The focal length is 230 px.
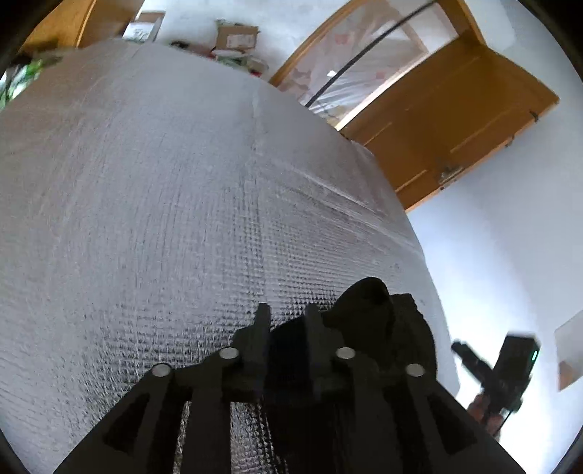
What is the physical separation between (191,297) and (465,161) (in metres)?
1.348

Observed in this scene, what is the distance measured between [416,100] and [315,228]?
162.4 centimetres

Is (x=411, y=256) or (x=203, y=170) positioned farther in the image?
(x=411, y=256)

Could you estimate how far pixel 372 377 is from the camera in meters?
0.066

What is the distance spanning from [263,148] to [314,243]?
14.7 cm

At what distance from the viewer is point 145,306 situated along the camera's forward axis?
0.115 meters

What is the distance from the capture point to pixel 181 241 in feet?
0.507

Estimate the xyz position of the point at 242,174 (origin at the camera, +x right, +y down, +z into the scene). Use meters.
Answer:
(-0.053, -0.069, 0.235)

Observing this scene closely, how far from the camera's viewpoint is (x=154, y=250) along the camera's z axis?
0.138 metres

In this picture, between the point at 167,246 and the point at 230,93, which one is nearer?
the point at 167,246

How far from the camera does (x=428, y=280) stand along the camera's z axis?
1.537ft

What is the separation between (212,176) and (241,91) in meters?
0.260

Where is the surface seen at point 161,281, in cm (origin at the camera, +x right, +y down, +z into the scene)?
(-8.6, 2.8, 13.1)

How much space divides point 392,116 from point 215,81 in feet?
5.004

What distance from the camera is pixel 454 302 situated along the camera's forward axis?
105.8 centimetres

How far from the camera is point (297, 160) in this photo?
1.078 ft

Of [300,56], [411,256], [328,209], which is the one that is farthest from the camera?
[300,56]

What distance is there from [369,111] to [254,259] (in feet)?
6.293

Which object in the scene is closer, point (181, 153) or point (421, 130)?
point (181, 153)

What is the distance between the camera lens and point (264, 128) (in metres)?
0.321

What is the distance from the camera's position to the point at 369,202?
0.433m

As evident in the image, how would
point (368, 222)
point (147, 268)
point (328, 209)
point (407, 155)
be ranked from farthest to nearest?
point (407, 155), point (368, 222), point (328, 209), point (147, 268)

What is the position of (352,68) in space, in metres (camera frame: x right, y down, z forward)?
(0.477, -1.325, 1.362)
